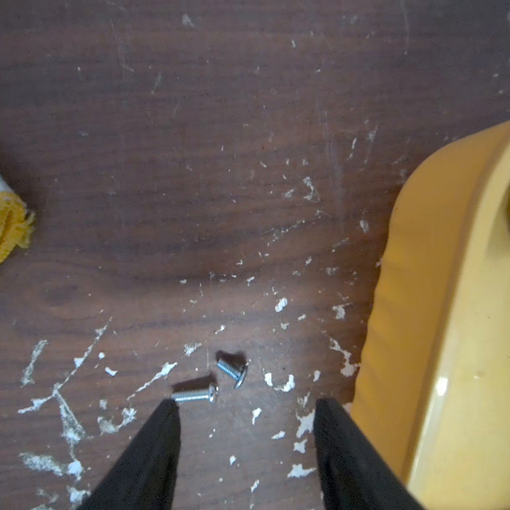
My fingers vs the screw at (x=236, y=372): how far apart, left to right? (in millimetres) Count left as positive.
Answer: 4
Does the TCP fall short of the screw at (x=236, y=372) after 20 millimetres along its heading?
Answer: yes
